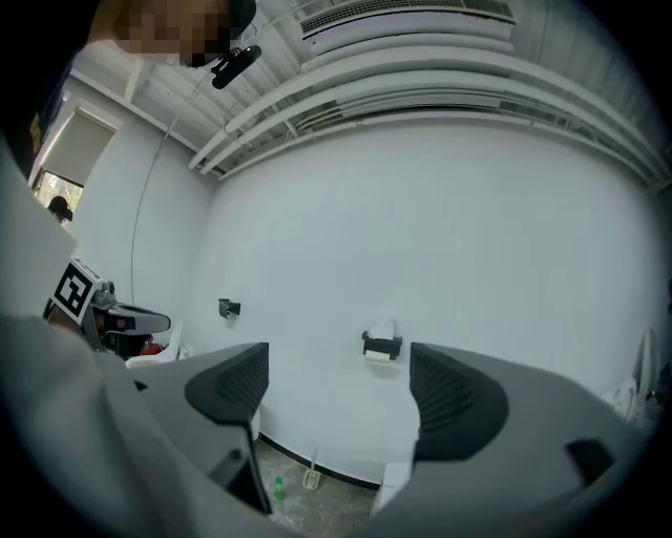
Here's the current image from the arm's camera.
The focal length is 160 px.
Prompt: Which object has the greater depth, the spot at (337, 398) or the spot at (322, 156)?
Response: the spot at (322, 156)

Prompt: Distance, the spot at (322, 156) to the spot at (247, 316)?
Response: 52.4 inches

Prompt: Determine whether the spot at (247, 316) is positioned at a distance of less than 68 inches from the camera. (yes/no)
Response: yes

